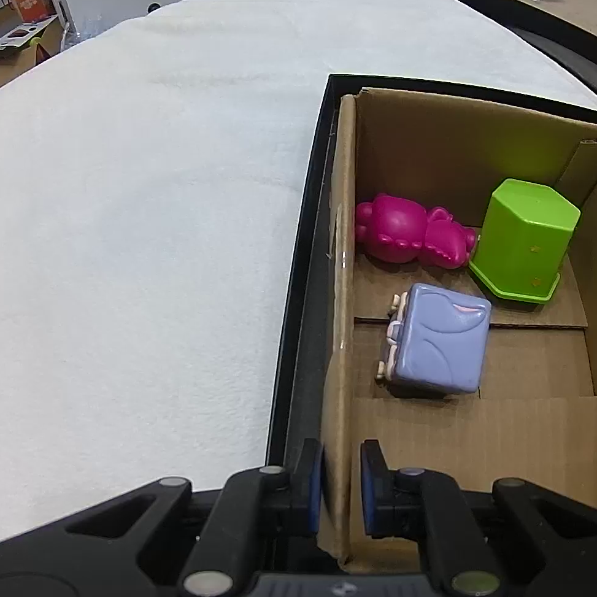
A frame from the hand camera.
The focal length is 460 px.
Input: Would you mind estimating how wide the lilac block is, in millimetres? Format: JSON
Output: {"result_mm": 45}
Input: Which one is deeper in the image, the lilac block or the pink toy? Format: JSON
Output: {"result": "pink toy"}
